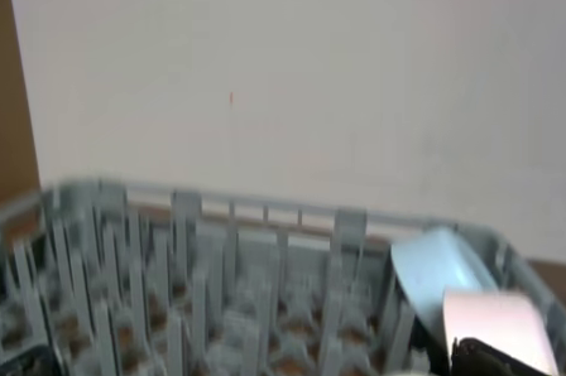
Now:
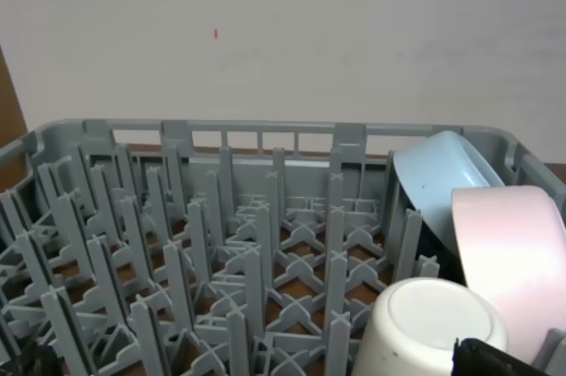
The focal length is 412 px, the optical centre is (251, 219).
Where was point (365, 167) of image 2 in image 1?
[363, 252]
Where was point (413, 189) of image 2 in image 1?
[408, 282]
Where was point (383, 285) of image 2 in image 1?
[374, 374]
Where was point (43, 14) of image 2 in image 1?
[76, 80]
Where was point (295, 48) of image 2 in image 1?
[304, 133]
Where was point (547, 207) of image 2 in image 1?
[532, 316]
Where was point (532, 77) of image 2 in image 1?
[523, 180]
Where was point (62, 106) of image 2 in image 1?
[79, 162]
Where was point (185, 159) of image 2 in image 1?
[192, 227]
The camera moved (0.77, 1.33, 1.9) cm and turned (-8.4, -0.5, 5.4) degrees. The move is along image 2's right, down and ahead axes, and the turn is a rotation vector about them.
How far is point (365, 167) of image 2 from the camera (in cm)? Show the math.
Same point in image 1: (363, 252)
Lens distortion: small
With the camera's turn undone = (363, 252) rotated by (8.4, 0.5, -5.4) degrees = (367, 181)
Disparity in y = 181 - 167 = 14 px
Pixels from centre = 181 - 219 = -38 px
Depth = (focal length * move down - pixels from centre * move ahead) / disparity = (412 * 1.33 - (-38) * 1.9) / 14 = (547.96 - (-72.2)) / 14 = 620.16 / 14 = 44.3 cm
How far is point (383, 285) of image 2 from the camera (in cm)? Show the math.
Same point in image 1: (374, 374)
Lens distortion: small
With the camera's turn undone = (374, 374) rotated by (8.4, 0.5, -5.4) degrees = (384, 297)
Disparity in y = 297 - 285 = 12 px
Pixels from centre = 297 - 219 = 78 px
Depth = (focal length * move down - pixels from centre * move ahead) / disparity = (412 * 1.33 - 78 * 1.9) / 12 = (547.96 - 148.2) / 12 = 399.76 / 12 = 33.3 cm
